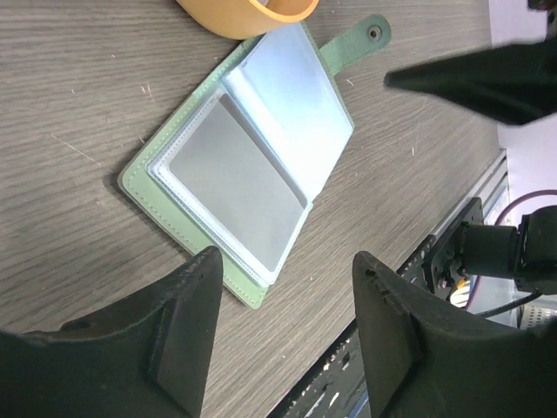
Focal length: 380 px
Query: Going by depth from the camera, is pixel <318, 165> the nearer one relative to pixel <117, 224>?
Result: No
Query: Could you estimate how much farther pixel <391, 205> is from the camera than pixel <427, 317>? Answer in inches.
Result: ~10.3 inches
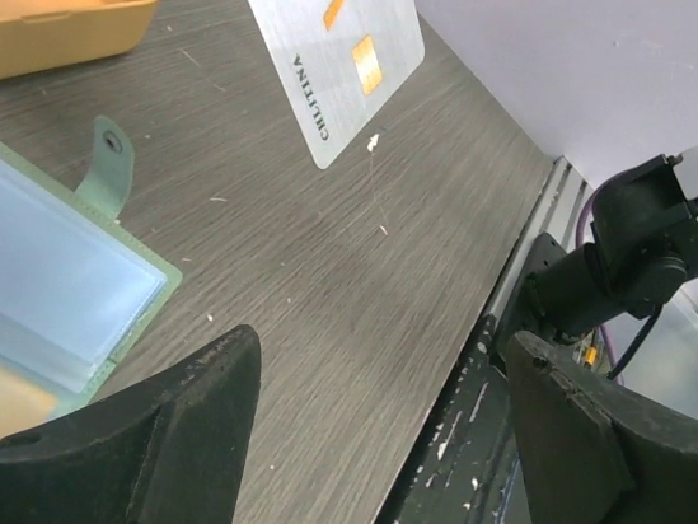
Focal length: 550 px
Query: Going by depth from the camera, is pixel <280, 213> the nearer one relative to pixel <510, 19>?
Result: Yes
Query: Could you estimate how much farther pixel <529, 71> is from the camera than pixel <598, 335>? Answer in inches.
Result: ~7.0 inches
